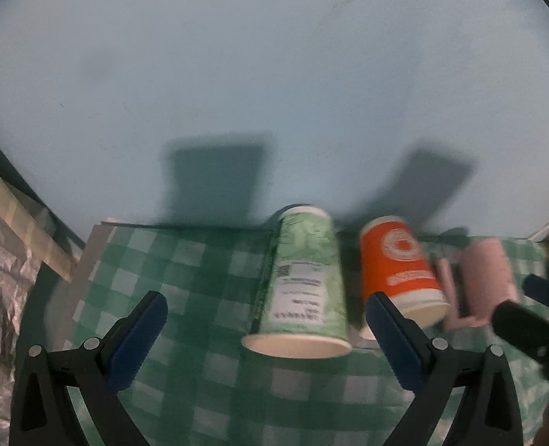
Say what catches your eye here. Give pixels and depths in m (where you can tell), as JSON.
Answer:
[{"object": "green checked tablecloth", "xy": [197, 295], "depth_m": 0.238}, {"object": "green paper cup", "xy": [303, 287], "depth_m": 0.168}, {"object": "orange paper cup", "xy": [399, 272], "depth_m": 0.181}, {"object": "pale blue wall", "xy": [267, 78], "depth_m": 0.144}, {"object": "pink mug", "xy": [486, 278]}]

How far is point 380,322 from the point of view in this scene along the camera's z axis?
9.0cm

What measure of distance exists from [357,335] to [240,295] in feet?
0.42

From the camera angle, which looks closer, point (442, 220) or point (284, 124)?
point (284, 124)

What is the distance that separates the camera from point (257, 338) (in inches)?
5.98

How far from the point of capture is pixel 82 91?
13.6cm

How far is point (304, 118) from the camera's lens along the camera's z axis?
16.9 centimetres

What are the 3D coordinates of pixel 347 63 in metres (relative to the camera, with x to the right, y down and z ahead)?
(0.051, -0.107, 0.129)

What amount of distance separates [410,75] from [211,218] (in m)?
0.25

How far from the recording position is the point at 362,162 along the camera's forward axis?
19.9cm

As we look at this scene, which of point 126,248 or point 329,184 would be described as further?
point 126,248

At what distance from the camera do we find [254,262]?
0.862ft

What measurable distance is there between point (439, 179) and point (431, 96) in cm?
9.8

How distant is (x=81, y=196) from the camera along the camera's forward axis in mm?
256

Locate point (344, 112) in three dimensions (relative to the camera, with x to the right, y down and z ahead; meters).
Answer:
(0.053, -0.083, 0.162)

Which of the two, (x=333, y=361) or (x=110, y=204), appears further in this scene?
(x=110, y=204)

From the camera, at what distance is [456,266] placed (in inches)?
10.00

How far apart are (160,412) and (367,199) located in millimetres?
306
